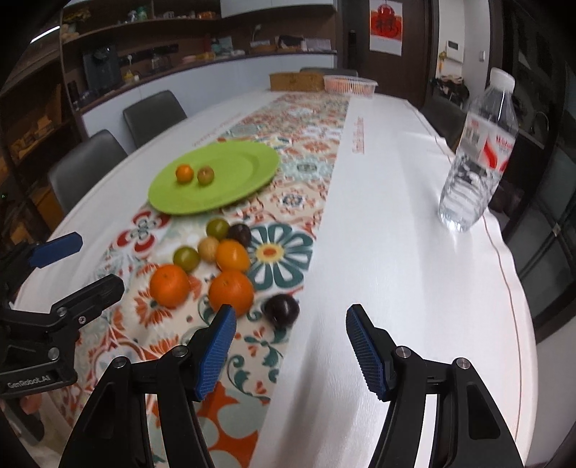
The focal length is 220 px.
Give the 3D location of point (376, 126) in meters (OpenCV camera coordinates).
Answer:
(0.225, -0.323, 0.496)

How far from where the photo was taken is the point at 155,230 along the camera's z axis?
261 millimetres

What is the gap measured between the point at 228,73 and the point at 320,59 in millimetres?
787

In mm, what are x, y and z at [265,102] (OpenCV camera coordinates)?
(-98, -556, 712)

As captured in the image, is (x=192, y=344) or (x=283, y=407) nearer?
(x=192, y=344)

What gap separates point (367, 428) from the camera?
4.54 inches

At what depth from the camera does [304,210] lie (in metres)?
0.268

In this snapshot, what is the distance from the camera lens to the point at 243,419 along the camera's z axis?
0.408 feet

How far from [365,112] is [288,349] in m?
0.722

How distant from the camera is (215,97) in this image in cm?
136.2

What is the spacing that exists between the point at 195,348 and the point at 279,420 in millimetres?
102

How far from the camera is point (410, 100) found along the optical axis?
1684 millimetres

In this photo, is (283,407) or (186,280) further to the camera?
(186,280)

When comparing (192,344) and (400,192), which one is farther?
(400,192)

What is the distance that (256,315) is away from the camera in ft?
0.600

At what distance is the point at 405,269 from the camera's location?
0.206 metres

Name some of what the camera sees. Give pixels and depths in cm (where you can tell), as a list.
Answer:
- green plate (237, 162): 35.1 cm
- water bottle (476, 154)

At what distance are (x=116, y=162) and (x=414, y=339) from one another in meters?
1.090
